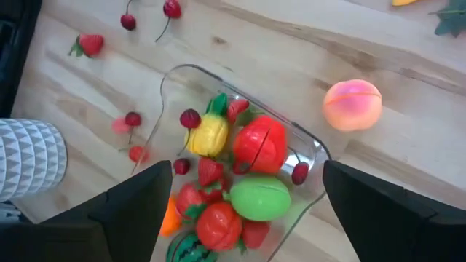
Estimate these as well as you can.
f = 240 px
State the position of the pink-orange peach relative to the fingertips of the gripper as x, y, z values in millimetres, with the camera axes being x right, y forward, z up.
103, 114, 39

